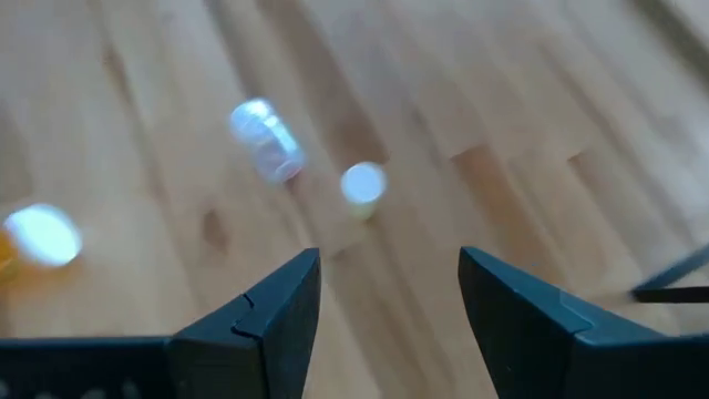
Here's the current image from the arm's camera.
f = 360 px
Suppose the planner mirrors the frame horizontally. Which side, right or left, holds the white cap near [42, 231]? right
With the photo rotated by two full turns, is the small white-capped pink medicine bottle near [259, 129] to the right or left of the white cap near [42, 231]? right
